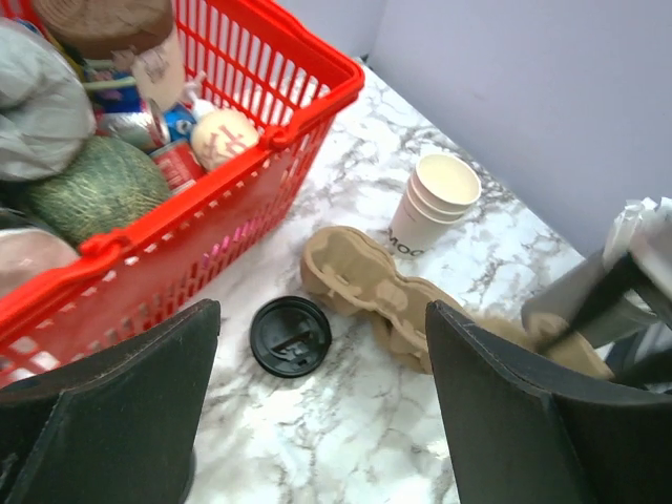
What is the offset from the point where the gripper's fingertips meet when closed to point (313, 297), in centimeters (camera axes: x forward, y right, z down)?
(38.0, -2.6, 3.3)

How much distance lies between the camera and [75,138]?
1.050 ft

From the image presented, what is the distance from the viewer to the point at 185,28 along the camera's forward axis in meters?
0.483

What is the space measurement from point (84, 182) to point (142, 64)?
0.479 feet

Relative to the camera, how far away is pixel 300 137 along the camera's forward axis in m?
0.351

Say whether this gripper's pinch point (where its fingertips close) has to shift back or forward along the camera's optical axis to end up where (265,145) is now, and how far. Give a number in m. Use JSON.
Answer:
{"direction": "forward", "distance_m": 0.165}

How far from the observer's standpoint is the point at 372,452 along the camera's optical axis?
448mm

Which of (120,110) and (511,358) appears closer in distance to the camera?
(511,358)

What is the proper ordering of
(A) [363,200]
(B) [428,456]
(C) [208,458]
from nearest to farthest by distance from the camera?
(C) [208,458] < (B) [428,456] < (A) [363,200]

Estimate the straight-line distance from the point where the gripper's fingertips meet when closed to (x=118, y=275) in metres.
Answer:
0.193

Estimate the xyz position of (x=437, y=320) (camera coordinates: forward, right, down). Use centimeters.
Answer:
(13.5, 3.2, 2.1)

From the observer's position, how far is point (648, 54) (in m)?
0.570

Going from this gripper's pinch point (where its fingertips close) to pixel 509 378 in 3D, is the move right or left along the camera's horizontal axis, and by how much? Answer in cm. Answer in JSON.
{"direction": "right", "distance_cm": 4.0}

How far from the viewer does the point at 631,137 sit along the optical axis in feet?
2.060

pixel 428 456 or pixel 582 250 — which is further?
pixel 582 250

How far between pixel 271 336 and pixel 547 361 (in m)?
0.404

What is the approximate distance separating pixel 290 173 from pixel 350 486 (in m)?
0.334

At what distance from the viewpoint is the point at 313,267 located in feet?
1.353

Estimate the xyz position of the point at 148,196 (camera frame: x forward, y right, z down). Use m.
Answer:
(0.373, -0.173, -0.055)

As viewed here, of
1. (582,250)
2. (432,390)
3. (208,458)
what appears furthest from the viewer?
(582,250)

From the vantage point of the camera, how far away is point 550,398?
6.4 centimetres

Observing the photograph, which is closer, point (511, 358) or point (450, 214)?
point (511, 358)

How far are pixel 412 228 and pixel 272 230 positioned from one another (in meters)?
0.190

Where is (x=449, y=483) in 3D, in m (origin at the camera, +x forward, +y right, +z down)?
(0.453, 0.124, 0.252)

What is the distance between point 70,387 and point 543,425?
81 millimetres

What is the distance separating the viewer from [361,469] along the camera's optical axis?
1.429 ft

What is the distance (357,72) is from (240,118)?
0.156 meters
